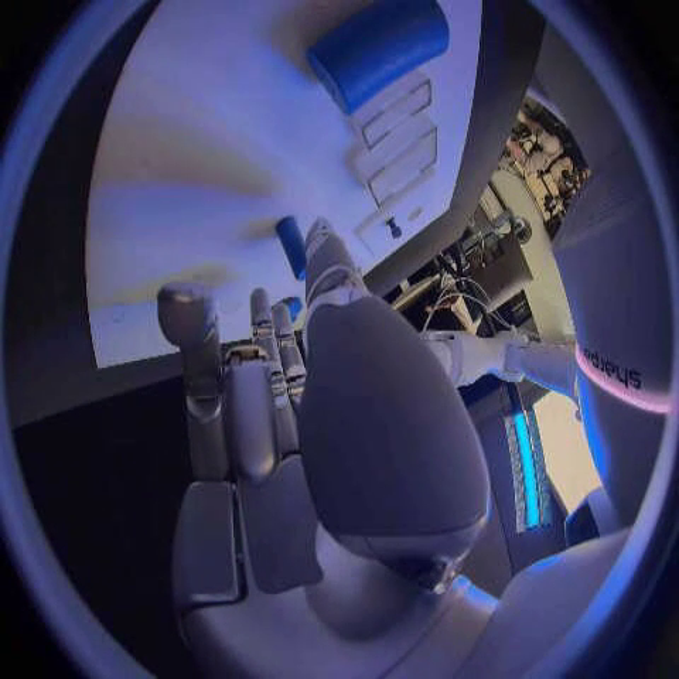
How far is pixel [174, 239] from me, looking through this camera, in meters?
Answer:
0.092 meters
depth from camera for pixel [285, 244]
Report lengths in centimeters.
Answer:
13.2 centimeters
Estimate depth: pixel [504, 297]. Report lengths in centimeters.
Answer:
117.2 centimeters
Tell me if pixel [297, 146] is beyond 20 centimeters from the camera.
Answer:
no
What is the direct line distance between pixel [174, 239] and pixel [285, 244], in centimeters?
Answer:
7.9 centimeters
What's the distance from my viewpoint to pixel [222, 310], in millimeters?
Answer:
198 millimeters
